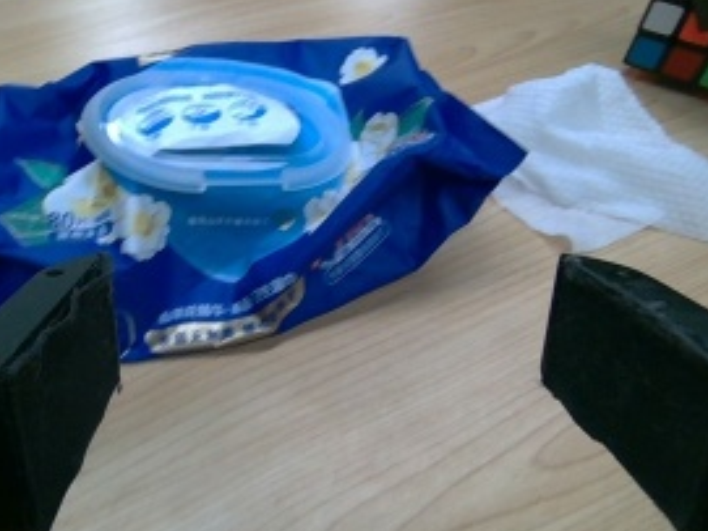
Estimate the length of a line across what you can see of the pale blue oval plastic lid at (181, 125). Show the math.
Actual span ≈ 10.0 cm
Opposite edges: (79, 125), (346, 125)
Span in the image = 346 − 79 = 267 px
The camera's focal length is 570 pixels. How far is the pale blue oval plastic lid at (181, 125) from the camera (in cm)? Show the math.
Distance = focal length × actual span / span in the image = 570 × 10.0 / 267 = 21.3 cm
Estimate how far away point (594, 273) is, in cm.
8.4
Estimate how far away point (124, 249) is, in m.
0.185
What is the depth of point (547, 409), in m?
0.180
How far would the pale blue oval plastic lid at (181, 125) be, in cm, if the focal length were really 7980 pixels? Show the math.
Distance = focal length × actual span / span in the image = 7980 × 10.0 / 267 = 298.9 cm
